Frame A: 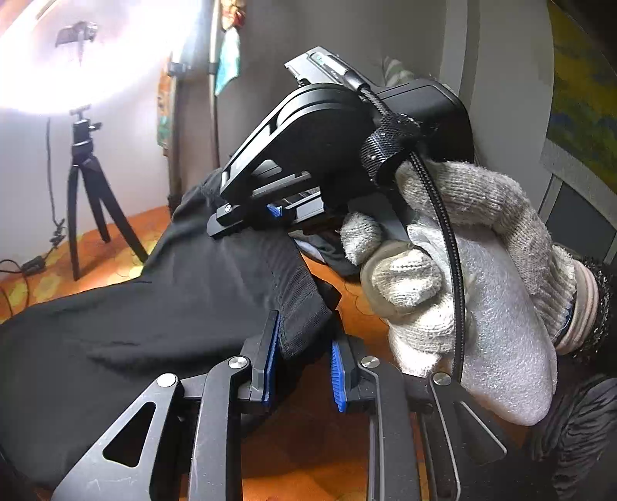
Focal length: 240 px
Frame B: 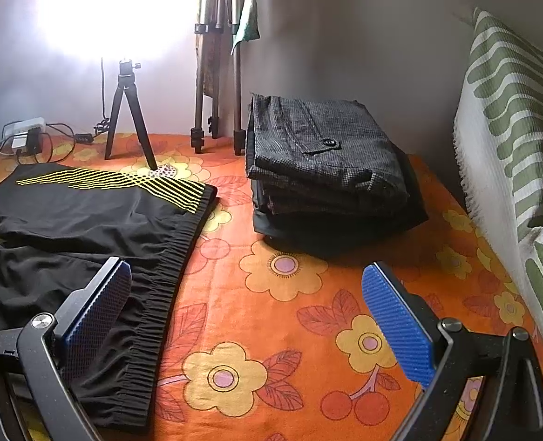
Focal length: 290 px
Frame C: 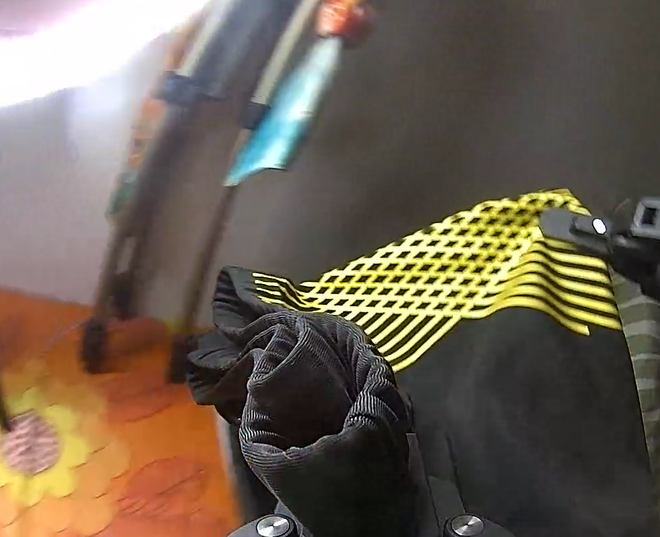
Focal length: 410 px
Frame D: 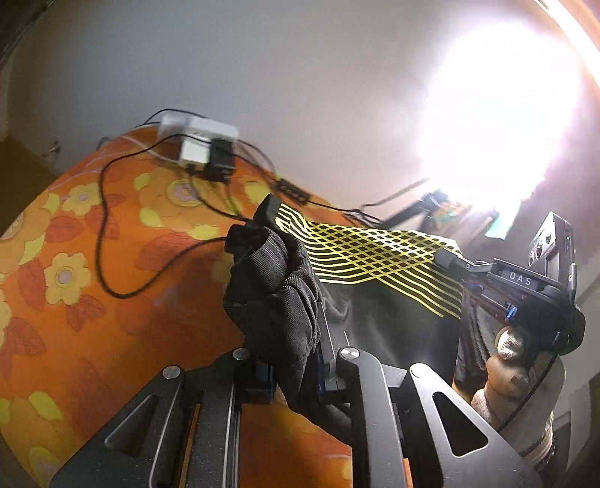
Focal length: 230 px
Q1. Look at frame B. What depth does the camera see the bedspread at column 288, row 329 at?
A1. 10.9 inches

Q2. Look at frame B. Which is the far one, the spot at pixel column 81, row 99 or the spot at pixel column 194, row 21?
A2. The spot at pixel column 81, row 99

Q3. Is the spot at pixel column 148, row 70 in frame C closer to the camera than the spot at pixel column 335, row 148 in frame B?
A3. Yes

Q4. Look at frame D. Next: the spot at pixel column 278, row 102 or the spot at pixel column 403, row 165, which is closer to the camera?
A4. The spot at pixel column 278, row 102

